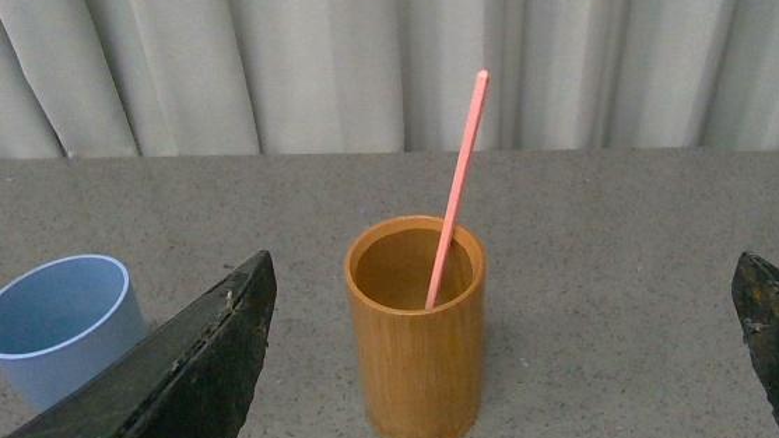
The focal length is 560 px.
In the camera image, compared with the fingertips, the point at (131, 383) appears lower.
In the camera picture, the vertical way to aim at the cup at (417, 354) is down.
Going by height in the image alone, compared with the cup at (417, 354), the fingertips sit higher.
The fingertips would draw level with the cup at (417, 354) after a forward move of 0.13 m.
